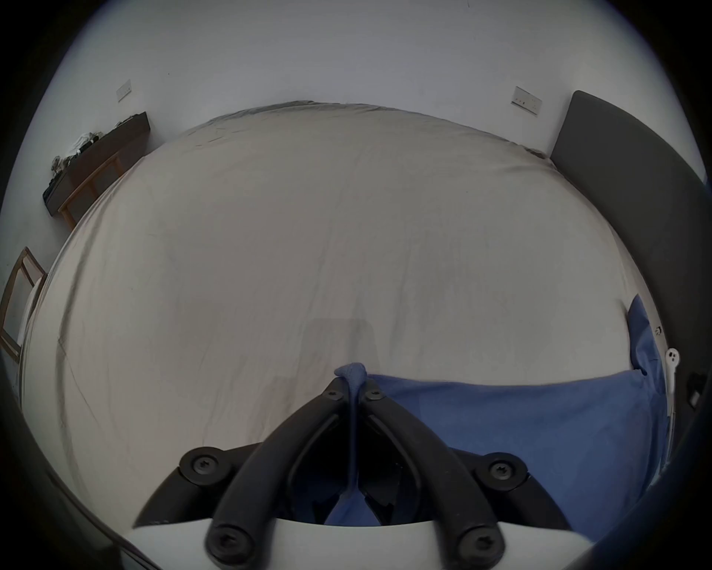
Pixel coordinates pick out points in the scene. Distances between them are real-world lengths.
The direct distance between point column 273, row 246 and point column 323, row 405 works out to 0.160m.
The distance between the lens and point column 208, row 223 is 0.213m.
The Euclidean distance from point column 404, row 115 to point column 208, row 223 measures 0.783m.
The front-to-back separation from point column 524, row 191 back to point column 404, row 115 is 0.284m.
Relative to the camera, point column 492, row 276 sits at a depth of 0.188m.
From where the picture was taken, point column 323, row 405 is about 0.079m away.
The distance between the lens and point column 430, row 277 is 0.182m.
